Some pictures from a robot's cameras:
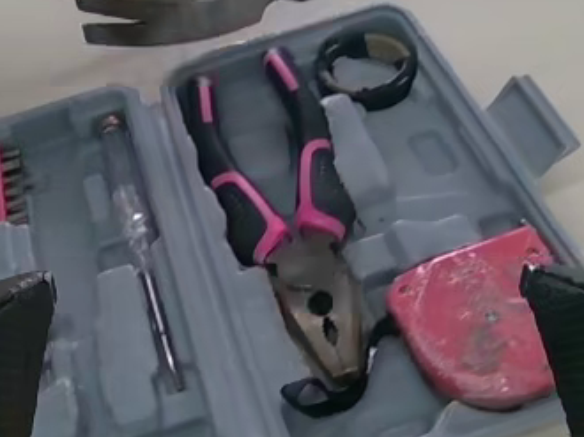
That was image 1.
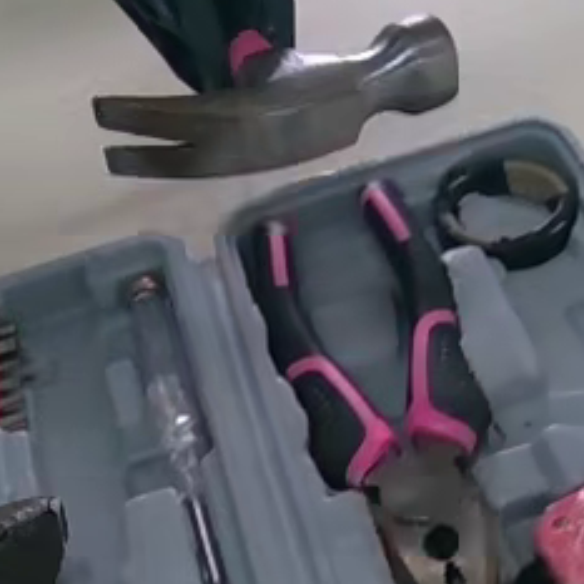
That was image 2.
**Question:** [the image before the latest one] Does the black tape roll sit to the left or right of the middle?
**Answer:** right

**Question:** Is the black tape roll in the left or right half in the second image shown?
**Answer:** right

